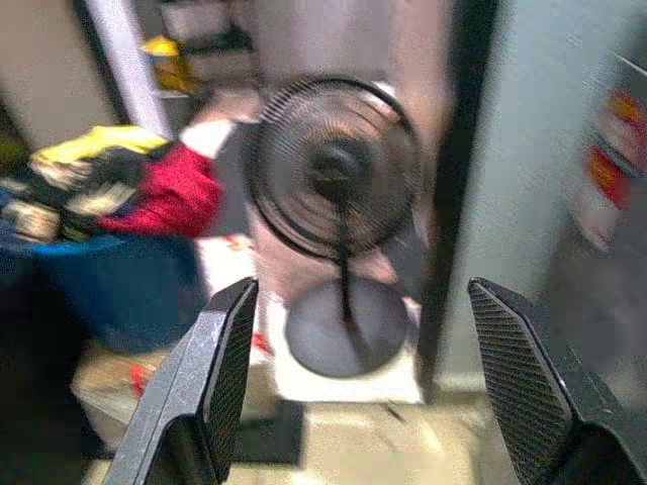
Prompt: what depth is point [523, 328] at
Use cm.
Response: About 8.4 centimetres.

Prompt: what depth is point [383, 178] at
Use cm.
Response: About 70.9 centimetres.

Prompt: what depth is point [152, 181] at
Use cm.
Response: About 59.2 centimetres.

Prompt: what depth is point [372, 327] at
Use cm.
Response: About 98.7 centimetres.

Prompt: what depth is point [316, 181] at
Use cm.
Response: About 71.5 centimetres.

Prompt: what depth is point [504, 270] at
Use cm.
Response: About 60.7 centimetres.

